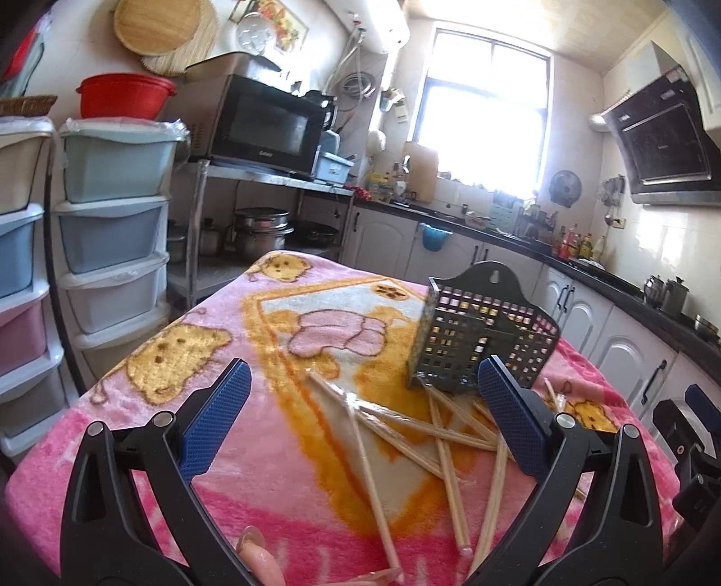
Which is farther away in this picture, the spot at pixel x=230, y=180 or the dark green perforated utensil holder? The spot at pixel x=230, y=180, I'd say.
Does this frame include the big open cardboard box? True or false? False
Give an estimate of the distance between the spot at pixel x=326, y=143 and the spot at pixel x=505, y=338. Roughly 63.6 inches.
State how much farther from the camera the spot at pixel x=526, y=127 is than the spot at pixel x=545, y=274. 15.3 inches, approximately.
Locate the pink blanket-covered table with one point. x=233, y=458
